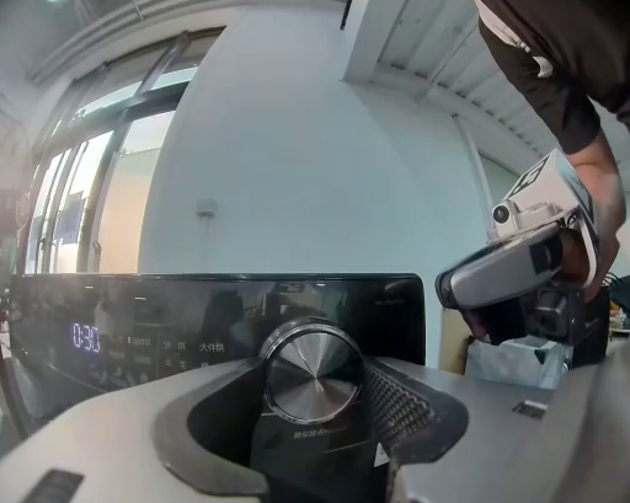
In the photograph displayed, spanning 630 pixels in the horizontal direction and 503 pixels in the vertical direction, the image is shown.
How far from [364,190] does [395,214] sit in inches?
9.12

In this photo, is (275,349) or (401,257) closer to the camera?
(275,349)

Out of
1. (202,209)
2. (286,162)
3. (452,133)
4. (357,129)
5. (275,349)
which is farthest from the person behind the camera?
(452,133)

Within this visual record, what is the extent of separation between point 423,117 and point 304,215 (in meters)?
1.429

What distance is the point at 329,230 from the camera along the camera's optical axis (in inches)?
37.66

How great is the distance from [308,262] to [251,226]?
33.4 cm

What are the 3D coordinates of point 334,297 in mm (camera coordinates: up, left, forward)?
(-33, -14, 130)

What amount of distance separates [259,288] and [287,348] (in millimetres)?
45

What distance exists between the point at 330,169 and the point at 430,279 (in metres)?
0.882

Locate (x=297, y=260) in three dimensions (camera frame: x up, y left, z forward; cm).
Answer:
(-4.2, 8.8, 90.3)

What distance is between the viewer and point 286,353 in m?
0.100

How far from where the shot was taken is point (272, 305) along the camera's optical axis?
0.122 metres

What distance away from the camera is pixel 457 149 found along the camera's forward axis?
1305 millimetres

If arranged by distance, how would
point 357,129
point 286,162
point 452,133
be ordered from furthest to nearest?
point 452,133, point 357,129, point 286,162

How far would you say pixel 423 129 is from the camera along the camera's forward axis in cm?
125.2

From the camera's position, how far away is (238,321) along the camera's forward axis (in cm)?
11.5

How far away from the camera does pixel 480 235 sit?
3.867ft

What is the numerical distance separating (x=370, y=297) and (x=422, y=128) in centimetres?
173.7

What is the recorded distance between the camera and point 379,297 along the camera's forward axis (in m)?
0.135

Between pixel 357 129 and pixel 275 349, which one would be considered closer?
pixel 275 349

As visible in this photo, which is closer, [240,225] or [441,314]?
[240,225]

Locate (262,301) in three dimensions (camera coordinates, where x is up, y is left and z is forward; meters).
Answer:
(-0.035, 0.036, 0.121)

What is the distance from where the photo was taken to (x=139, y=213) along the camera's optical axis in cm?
111.0
